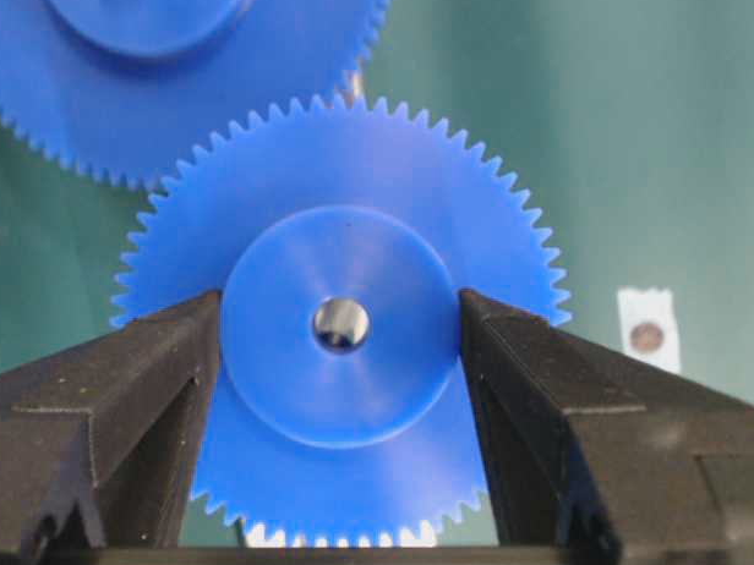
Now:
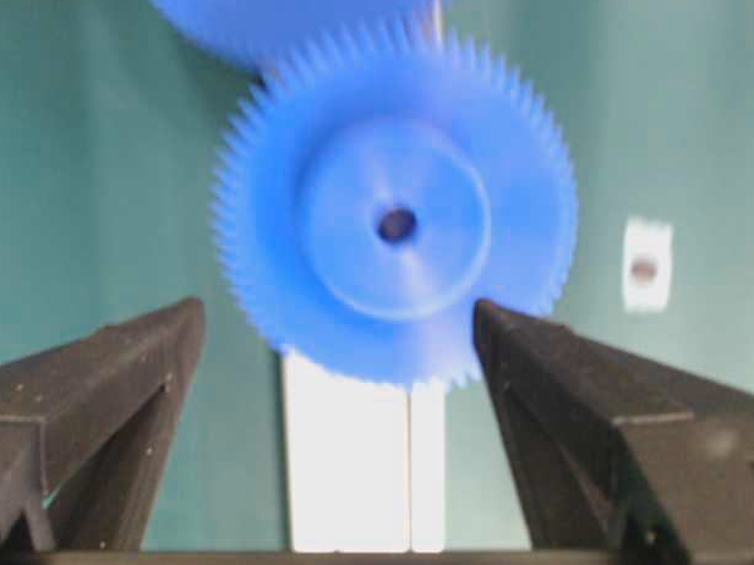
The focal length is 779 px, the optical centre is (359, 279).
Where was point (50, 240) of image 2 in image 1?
out of view
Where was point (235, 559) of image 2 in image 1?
on the gripper
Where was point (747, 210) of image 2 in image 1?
out of view
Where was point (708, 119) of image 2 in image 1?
out of view
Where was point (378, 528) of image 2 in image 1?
out of view
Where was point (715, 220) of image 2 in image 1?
out of view
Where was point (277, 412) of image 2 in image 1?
hidden
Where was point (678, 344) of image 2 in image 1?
out of view
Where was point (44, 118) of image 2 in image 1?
out of view
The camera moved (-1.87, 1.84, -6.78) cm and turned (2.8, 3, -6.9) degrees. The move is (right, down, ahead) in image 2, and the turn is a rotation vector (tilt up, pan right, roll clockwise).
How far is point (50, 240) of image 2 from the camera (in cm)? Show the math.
Same point in image 1: out of view, so can't triangulate
Estimated depth ≈ 31.2 cm
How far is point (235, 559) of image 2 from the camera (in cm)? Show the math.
Same point in image 1: it moves with the camera, so can't triangulate
Estimated depth ≈ 7.0 cm
